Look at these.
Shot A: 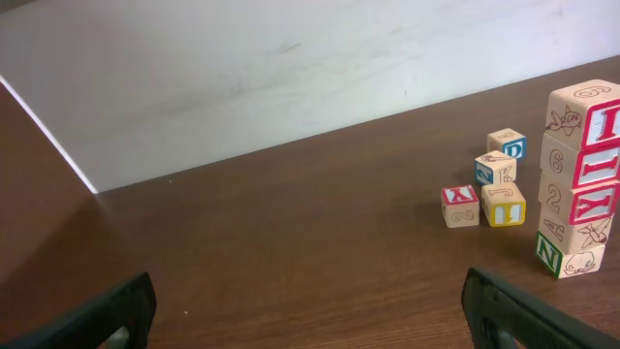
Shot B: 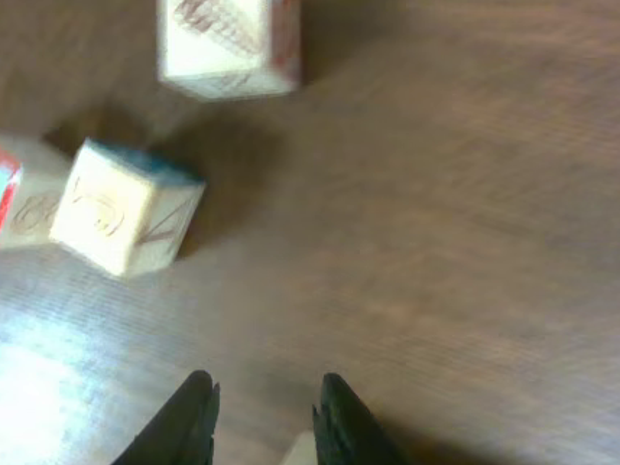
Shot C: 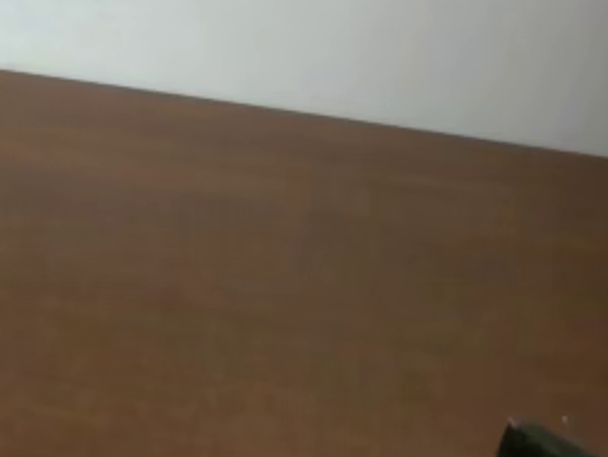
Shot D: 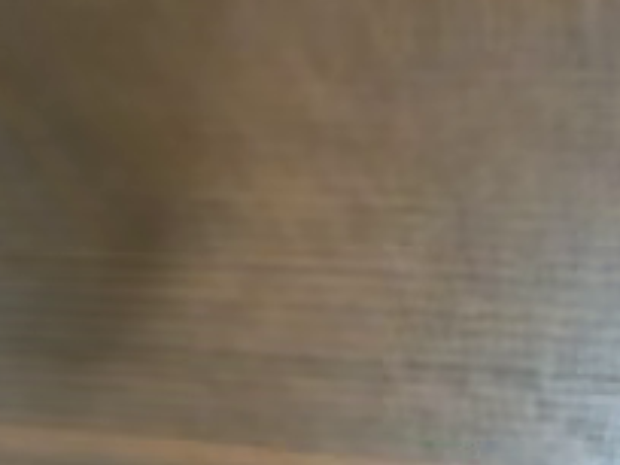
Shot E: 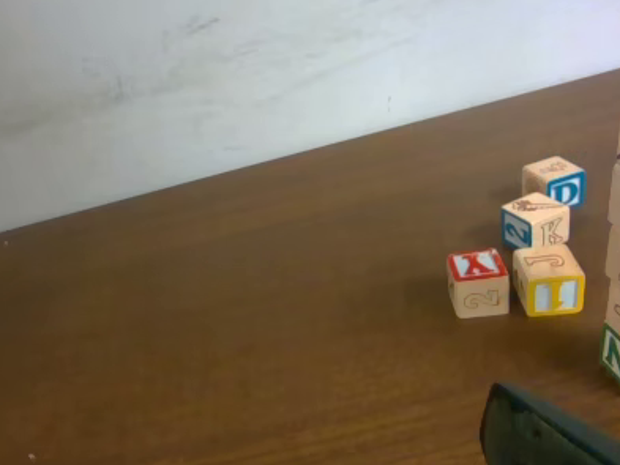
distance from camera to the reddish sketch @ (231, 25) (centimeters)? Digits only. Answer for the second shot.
11.9
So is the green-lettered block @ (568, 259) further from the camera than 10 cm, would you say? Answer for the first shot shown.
yes
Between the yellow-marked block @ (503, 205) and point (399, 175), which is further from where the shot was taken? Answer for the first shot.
point (399, 175)
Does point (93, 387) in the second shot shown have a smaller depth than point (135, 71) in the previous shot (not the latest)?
no
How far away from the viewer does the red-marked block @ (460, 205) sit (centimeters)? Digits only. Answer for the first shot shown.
31.1
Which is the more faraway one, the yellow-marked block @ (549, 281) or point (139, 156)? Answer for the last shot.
point (139, 156)
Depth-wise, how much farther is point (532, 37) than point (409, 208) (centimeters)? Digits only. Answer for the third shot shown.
8.7
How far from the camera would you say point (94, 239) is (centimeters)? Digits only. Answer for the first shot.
52.7
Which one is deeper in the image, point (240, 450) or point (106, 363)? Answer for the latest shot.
point (106, 363)
